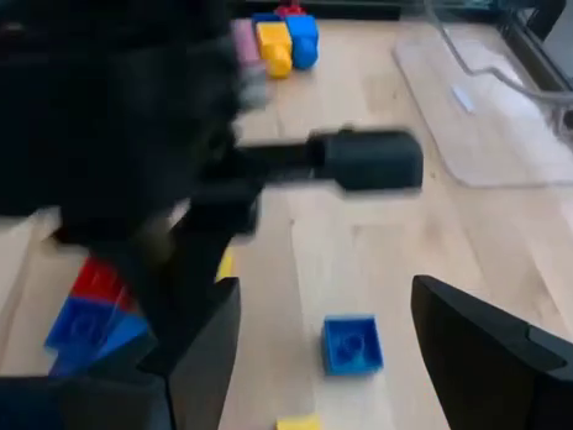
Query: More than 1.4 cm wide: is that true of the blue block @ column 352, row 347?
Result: Yes.
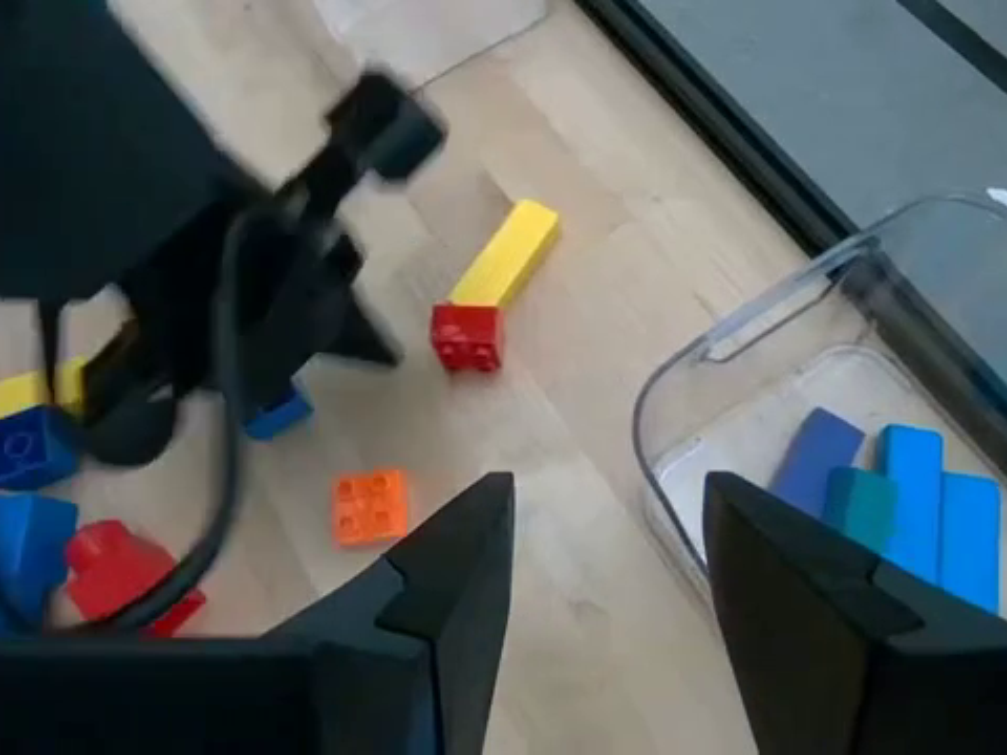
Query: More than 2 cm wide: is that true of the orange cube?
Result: Yes.
